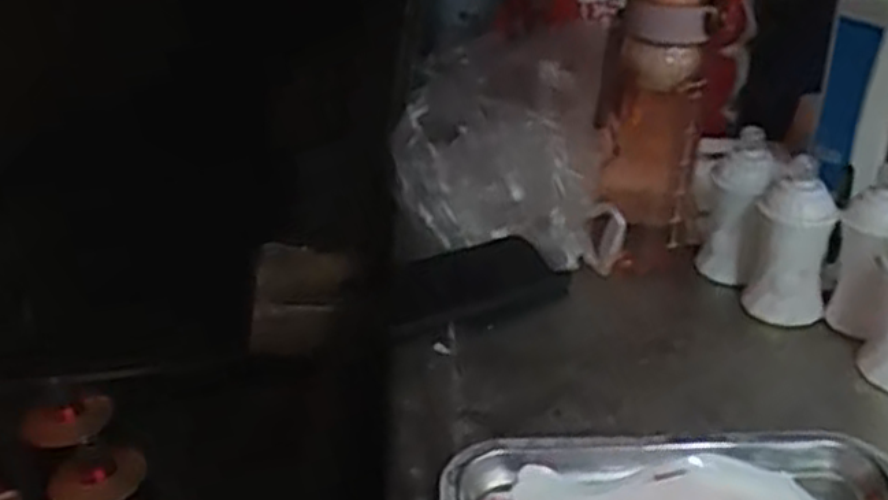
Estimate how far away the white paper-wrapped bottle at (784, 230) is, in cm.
71.6
